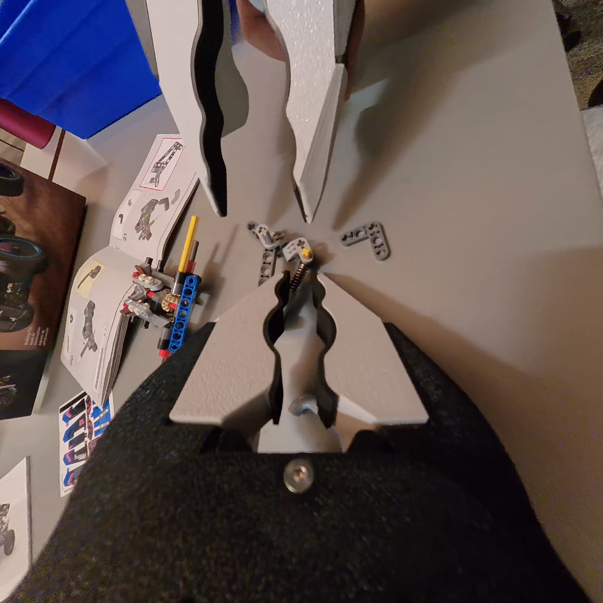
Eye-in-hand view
Which sits further from the lens, the surface at [53, 14] or the surface at [449, 374]?
[A] the surface at [449, 374]
[B] the surface at [53, 14]
B
Find the distance between the surface at [449, 374] and the surface at [53, 14].
[A] 413 millimeters
[B] 777 millimeters
A
What distance separates the surface at [480, 404] from the surface at [485, 170]?
[A] 243 millimeters
[B] 113 millimeters
B
Depth estimate for the surface at [62, 168], please.
[A] 694 millimeters
[B] 387 millimeters
[C] 121 millimeters
[D] 216 millimeters
B
